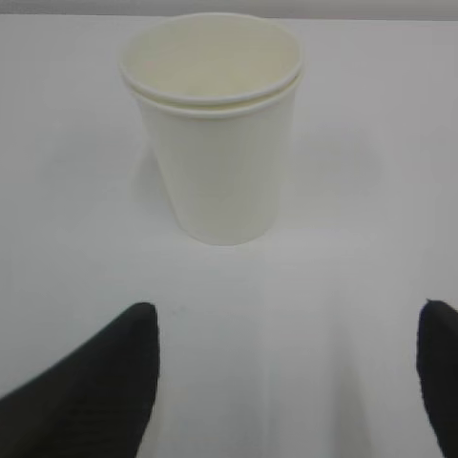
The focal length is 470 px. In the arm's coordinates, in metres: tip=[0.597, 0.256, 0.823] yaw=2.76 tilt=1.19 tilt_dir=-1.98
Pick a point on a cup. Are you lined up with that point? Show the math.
Cup: at (218, 124)
Spot straight below the gripper: (277, 434)
Error right in the image ~ -0.025 m
Error up in the image ~ 0.079 m
Image right, in the arm's axes = (cos(yaw), sin(yaw)) = (cos(2.76), sin(2.76)) = (-0.928, 0.372)
Image up, in the arm's axes = (-sin(yaw), cos(yaw)) = (-0.372, -0.928)
Move = error right * image right + error up * image up = -0.025 * (-0.928, 0.372) + 0.079 * (-0.372, -0.928) = (-0.006, -0.083) m
Target = tip + move = (0.597, 0.256) + (-0.006, -0.083) = (0.591, 0.173) m
Distance to move = sqrt((-0.006)**2 + (-0.083)**2) = 0.083 m
Lined up (within 0.02 m)? 0.083 >= 0.02, so no
